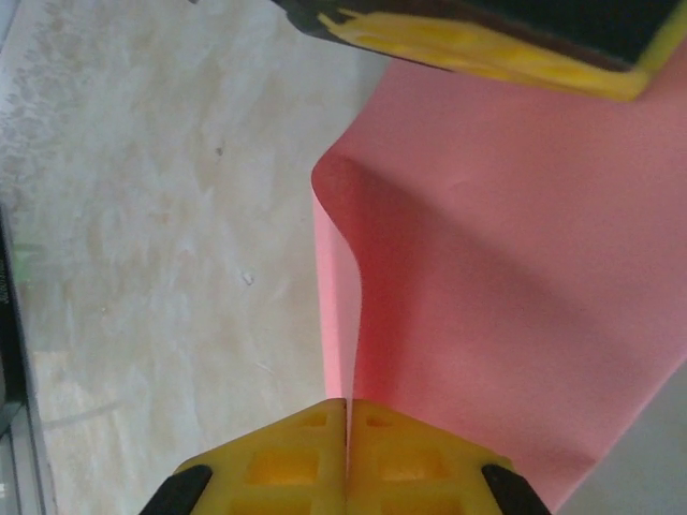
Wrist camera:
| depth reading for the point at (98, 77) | 25.6 centimeters |
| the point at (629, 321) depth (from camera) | 7.8 centimeters |
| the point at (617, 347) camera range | 7.9 centimeters |
